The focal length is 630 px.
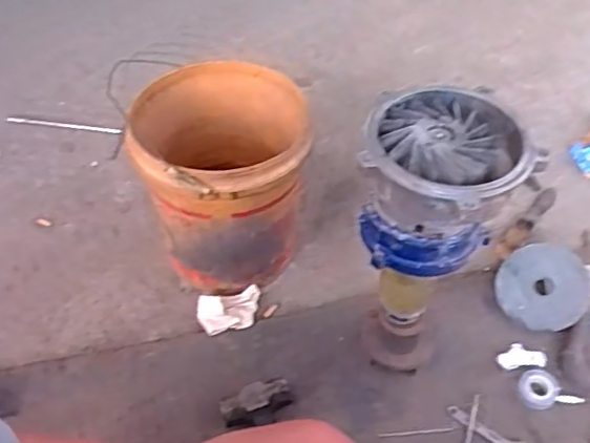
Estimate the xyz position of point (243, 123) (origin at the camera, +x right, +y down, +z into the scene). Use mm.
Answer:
(-100, -189, 1216)

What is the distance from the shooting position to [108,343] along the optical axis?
1149 mm

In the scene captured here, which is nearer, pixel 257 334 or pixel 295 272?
pixel 257 334

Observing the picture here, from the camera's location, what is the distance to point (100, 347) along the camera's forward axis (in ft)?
3.742

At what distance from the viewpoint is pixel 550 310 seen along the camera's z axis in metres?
1.141

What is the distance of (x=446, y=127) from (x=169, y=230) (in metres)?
0.565

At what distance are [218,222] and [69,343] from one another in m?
0.375

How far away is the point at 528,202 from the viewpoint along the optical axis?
4.519 feet

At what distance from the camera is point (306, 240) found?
1.317m

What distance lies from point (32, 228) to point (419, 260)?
0.928 m

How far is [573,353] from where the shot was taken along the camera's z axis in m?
1.084

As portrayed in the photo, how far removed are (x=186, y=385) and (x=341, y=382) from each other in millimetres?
270

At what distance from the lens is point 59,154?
61.07 inches

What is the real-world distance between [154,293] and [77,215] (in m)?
0.319

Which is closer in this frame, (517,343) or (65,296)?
(517,343)

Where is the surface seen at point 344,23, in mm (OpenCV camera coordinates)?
(137, -544, 1732)

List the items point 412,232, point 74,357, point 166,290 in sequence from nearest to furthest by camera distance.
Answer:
point 412,232
point 74,357
point 166,290

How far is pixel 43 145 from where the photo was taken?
1571mm

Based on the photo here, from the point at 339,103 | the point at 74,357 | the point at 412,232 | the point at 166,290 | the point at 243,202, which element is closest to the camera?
the point at 412,232

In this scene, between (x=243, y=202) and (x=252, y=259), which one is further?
(x=252, y=259)

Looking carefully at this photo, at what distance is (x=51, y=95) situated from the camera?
1725 millimetres

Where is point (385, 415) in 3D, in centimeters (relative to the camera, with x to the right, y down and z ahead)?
(15.1, 32.3, 105.0)

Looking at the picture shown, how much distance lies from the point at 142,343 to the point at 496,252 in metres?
0.718
